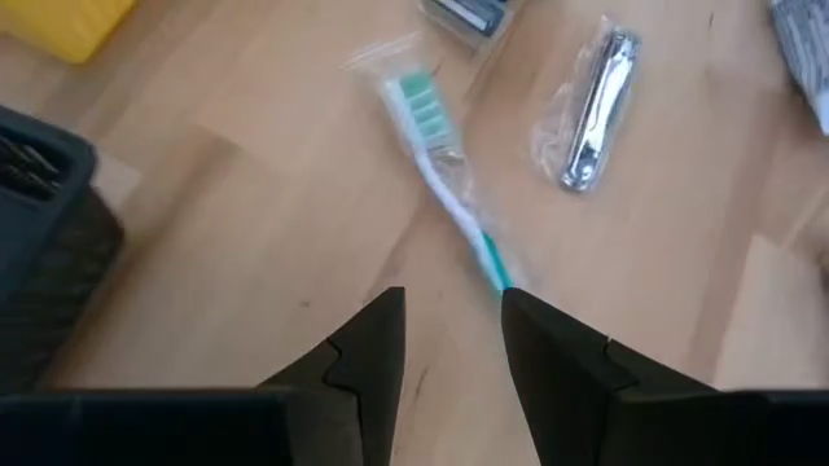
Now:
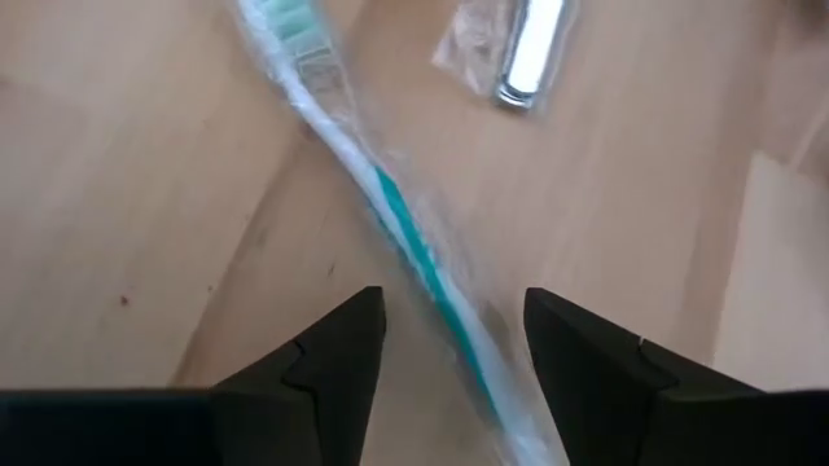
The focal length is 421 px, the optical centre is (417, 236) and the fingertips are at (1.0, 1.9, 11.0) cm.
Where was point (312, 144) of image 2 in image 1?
[433, 209]
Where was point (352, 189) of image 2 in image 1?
[462, 241]
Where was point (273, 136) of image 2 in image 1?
[407, 200]
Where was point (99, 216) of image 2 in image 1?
[292, 247]
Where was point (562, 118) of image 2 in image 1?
[609, 199]
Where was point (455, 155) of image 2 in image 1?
[532, 223]
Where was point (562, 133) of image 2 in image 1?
[608, 210]
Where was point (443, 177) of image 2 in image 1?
[524, 239]
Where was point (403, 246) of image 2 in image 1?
[496, 286]
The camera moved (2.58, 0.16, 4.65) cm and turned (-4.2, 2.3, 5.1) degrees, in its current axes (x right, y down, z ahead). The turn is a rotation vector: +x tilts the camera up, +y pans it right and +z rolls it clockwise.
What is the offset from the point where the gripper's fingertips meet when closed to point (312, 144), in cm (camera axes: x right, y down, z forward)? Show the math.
In image 1: (433, 209)
Lens distortion: small
With the camera's turn undone = (433, 209) rotated by (4.2, -2.3, -5.1) degrees = (412, 177)
Disparity in x = 412 - 312 = 100 px
Pixels from centre = 412 - 417 = -5 px
Depth = (focal length * move right - pixels from centre * move ahead) / disparity = (421 * 2.58 - (-5) * 4.65) / 100 = (1086.18 - (-23.25)) / 100 = 1109.43 / 100 = 11.1 cm
Right of the camera = (x - centre x) * depth / focal length = (312 - 417) * 11.1 / 421 = -2.8 cm
Down from the camera = (y - centre y) * depth / focal length = (144 - 236) * 11.1 / 421 = -2.4 cm
From the fingertips = (right, down, depth) - fingertips = (-2.8, -2.4, 11.1) - (1.0, 1.9, 11.0) = (-3.8, -4.3, 0.1) cm
Would closing now pinch that exact spot? no
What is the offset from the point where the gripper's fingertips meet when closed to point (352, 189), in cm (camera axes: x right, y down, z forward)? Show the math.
In image 1: (462, 241)
Lens distortion: small
With the camera's turn undone = (462, 241) rotated by (4.2, -2.3, -5.1) degrees = (444, 207)
Disparity in x = 444 - 352 = 92 px
Pixels from centre = 444 - 417 = 27 px
Depth = (focal length * move right - pixels from centre * move ahead) / disparity = (421 * 2.58 - 27 * 4.65) / 92 = (1086.18 - 125.55) / 92 = 960.63 / 92 = 10.4 cm
Right of the camera = (x - centre x) * depth / focal length = (352 - 417) * 10.4 / 421 = -1.6 cm
Down from the camera = (y - centre y) * depth / focal length = (189 - 236) * 10.4 / 421 = -1.2 cm
From the fingertips = (right, down, depth) - fingertips = (-1.6, -1.2, 10.4) - (1.0, 1.9, 11.0) = (-2.6, -3.1, -0.6) cm
Would closing now pinch that exact spot? no
